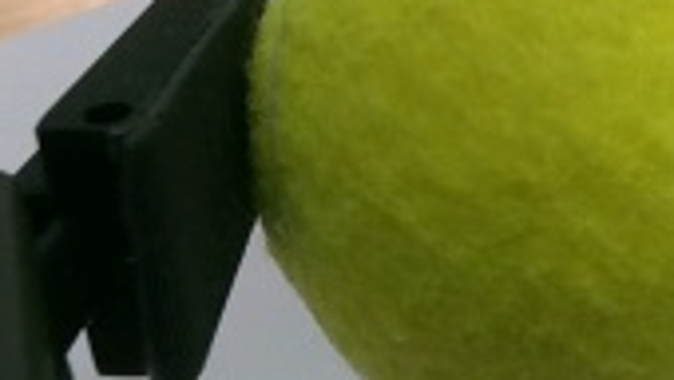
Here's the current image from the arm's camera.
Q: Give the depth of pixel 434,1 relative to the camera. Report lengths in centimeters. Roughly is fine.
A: 7cm
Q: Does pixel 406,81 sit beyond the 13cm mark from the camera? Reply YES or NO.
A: NO
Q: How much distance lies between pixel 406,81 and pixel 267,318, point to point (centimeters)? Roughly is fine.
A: 22cm
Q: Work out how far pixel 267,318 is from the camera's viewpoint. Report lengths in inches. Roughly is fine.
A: 11in
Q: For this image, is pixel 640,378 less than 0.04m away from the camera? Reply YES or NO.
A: NO
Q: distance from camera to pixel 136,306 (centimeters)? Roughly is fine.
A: 9cm
